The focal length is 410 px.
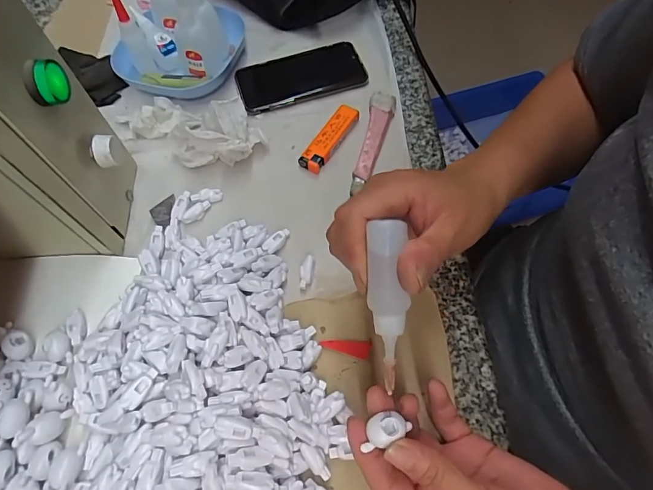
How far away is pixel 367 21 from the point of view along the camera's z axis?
49.5 centimetres

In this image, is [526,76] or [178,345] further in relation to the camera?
[526,76]

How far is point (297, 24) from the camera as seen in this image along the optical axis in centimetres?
48.7

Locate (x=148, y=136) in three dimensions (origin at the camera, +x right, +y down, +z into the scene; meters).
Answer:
(-0.186, -0.113, 0.423)

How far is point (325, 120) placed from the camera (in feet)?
1.431

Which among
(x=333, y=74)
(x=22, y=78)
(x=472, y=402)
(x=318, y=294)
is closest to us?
(x=22, y=78)

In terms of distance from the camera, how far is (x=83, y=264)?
0.349 metres

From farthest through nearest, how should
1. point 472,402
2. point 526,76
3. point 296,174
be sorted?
point 526,76
point 296,174
point 472,402

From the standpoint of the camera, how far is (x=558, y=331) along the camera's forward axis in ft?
1.003

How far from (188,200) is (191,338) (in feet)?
0.475

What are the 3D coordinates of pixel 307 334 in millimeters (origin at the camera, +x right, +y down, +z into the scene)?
(-15, 70, 325)

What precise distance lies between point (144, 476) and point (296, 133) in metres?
0.325

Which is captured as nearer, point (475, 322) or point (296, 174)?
point (475, 322)

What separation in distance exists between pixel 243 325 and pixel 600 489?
278 mm

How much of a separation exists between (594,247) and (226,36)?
16.71 inches

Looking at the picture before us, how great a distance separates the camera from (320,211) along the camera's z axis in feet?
1.238

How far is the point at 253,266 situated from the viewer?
34.0 centimetres

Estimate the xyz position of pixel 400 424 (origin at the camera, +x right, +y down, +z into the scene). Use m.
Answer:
(0.043, 0.105, 0.245)

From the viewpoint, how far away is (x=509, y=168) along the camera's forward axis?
297mm

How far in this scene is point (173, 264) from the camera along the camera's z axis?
34.0 centimetres

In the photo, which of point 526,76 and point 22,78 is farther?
point 526,76

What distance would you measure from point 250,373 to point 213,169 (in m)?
0.215

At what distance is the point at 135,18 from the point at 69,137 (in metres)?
0.240
